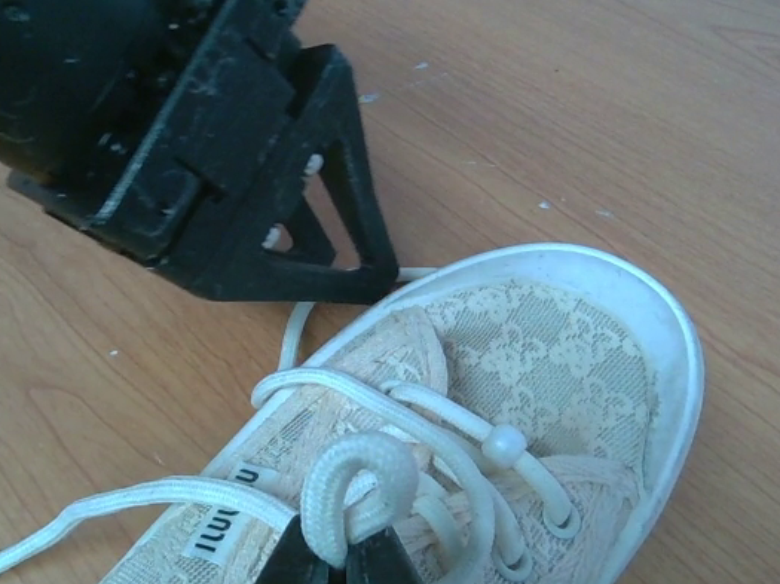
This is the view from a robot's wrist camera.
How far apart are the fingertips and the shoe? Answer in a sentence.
I'd put it at 8.5 centimeters.
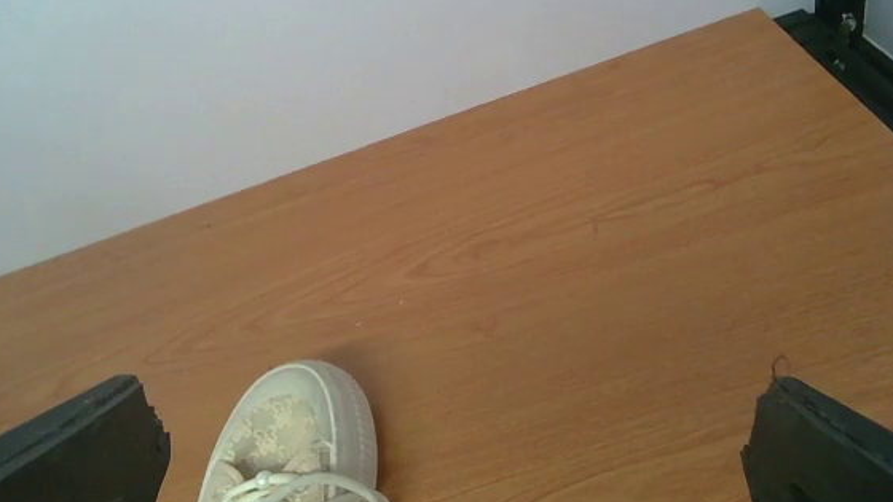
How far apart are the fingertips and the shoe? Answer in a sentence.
I'd put it at 26.7 centimeters.
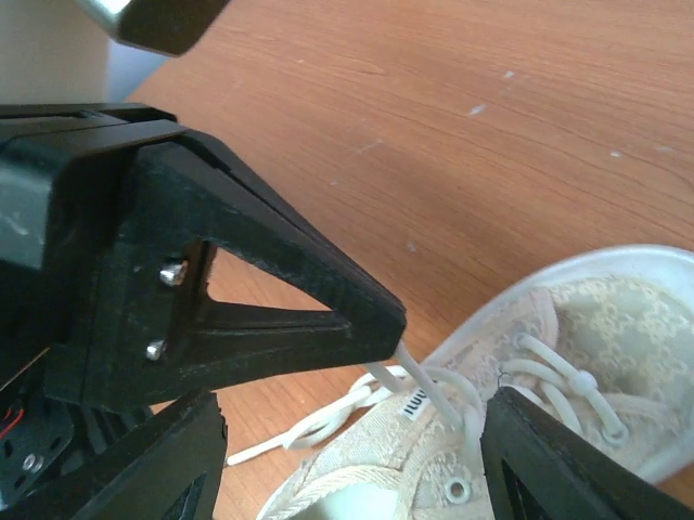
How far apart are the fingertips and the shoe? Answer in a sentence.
I'd put it at 14.2 centimeters.
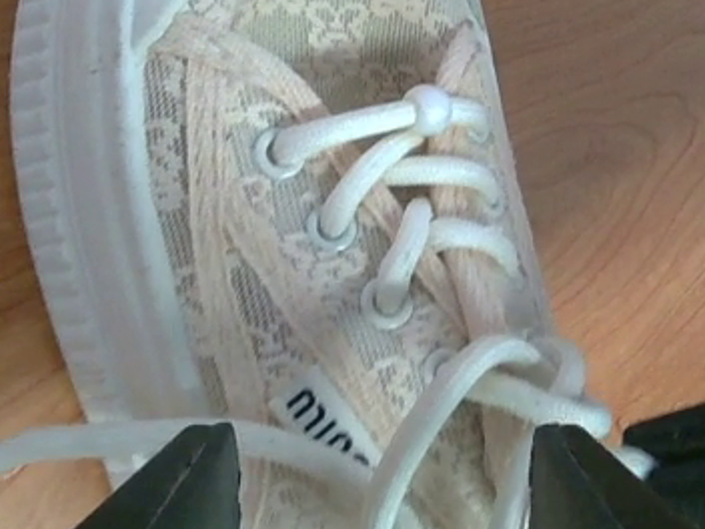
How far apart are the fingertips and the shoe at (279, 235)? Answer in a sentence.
I'd put it at 4.8 centimeters.
